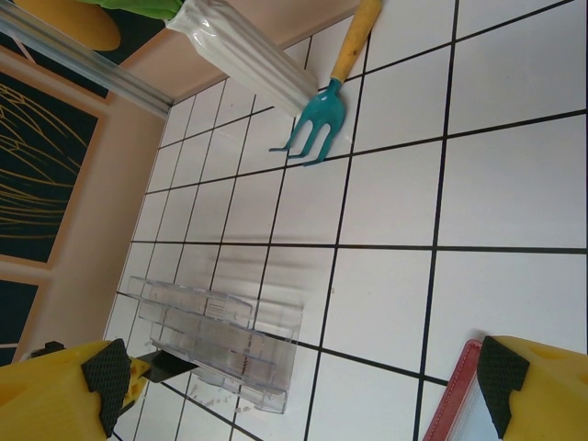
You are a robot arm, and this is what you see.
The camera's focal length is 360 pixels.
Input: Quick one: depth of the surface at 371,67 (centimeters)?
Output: 40.2 cm
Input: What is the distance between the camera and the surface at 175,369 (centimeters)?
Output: 40.4 cm
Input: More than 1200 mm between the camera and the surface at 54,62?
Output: Nope
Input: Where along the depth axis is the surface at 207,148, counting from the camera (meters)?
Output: 0.610 m
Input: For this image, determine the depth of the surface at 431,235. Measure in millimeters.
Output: 299 mm
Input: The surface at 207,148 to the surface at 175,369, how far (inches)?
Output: 14.0 in
